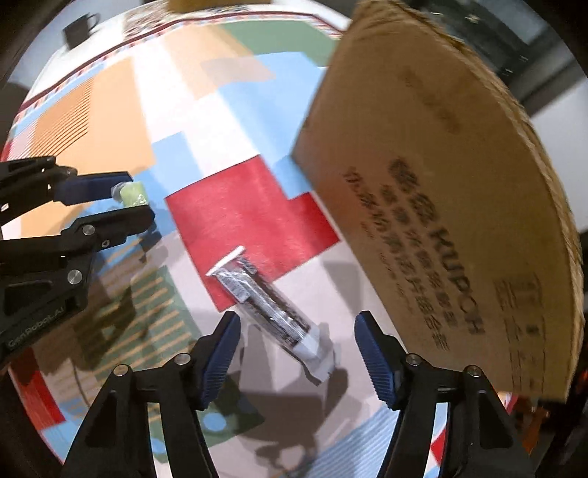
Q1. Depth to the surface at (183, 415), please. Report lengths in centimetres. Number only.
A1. 5

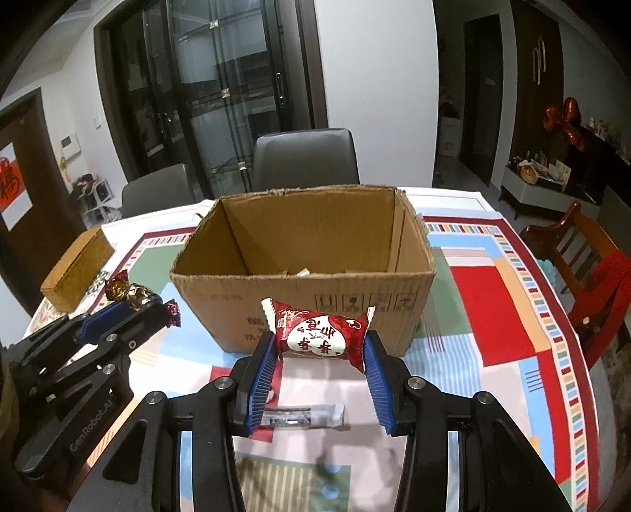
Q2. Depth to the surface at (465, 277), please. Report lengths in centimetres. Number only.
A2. 35

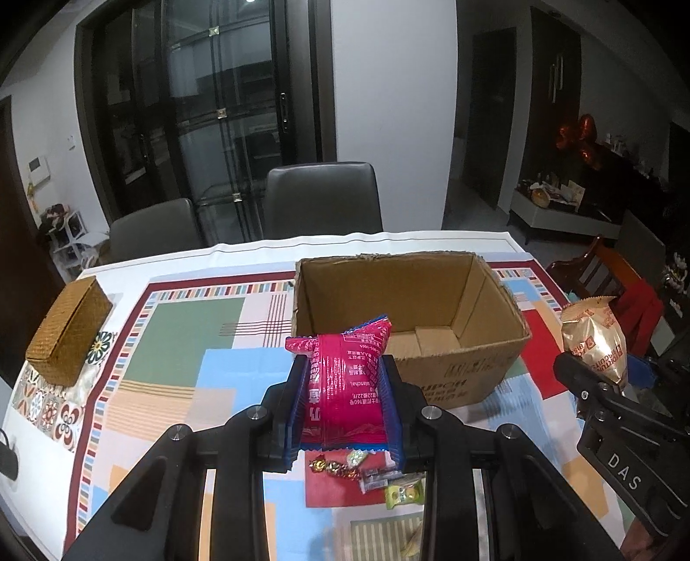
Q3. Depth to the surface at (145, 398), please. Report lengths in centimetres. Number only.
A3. 31

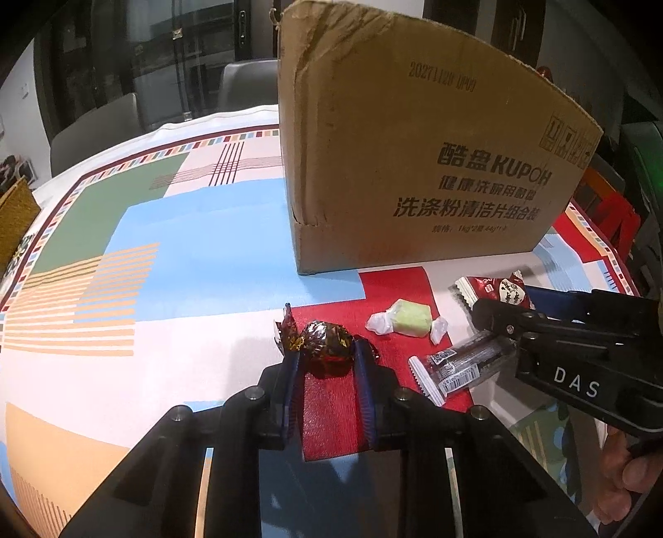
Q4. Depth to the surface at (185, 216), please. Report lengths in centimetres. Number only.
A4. 20

